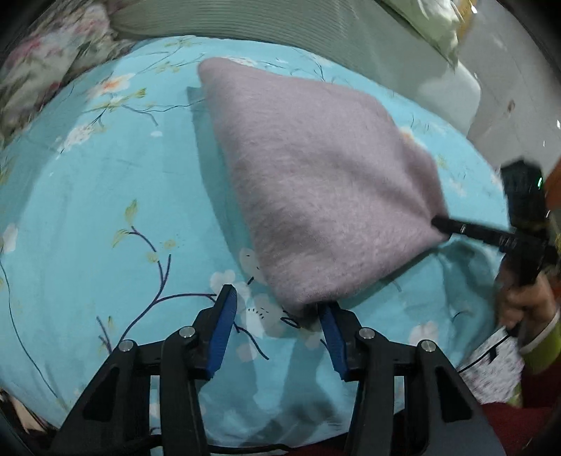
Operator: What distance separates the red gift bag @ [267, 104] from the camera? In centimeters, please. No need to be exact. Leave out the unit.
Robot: Red gift bag not visible.
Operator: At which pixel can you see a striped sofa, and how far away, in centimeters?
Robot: Not in frame.
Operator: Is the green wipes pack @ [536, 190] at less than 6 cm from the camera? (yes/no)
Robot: Not in view.
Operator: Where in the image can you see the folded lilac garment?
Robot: [316, 175]
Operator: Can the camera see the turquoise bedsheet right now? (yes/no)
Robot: Yes.
